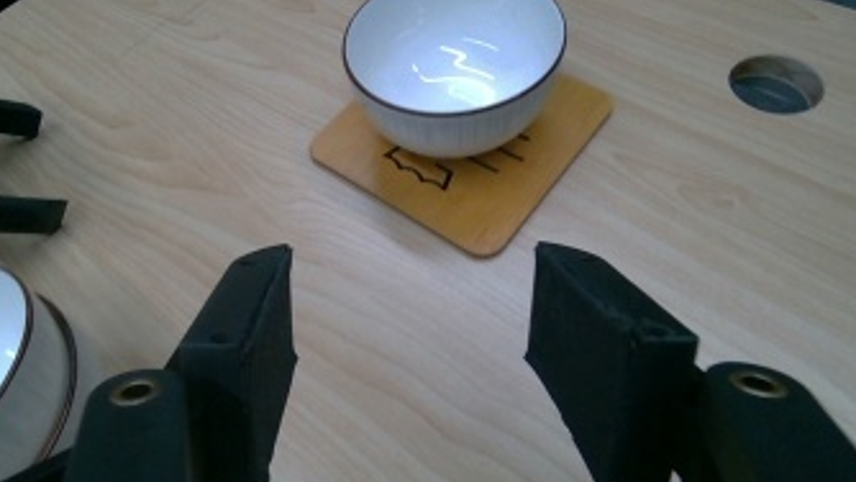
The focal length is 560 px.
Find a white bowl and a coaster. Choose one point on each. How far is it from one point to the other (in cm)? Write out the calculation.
White bowl: pixel (454, 42), depth ~ 31.3 cm
Coaster: pixel (472, 196), depth ~ 31.5 cm
Offset in the image plane ~ 8.7 cm
Depth offset = 31.5 - 31.3 = 0.2 cm
Total distance = sqrt(offset in the image plane**2 + depth offset**2) = sqrt(8.7**2 + 0.2**2) = 8.7 cm
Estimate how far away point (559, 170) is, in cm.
31.6
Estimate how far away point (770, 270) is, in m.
0.275
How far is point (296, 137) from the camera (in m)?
0.364
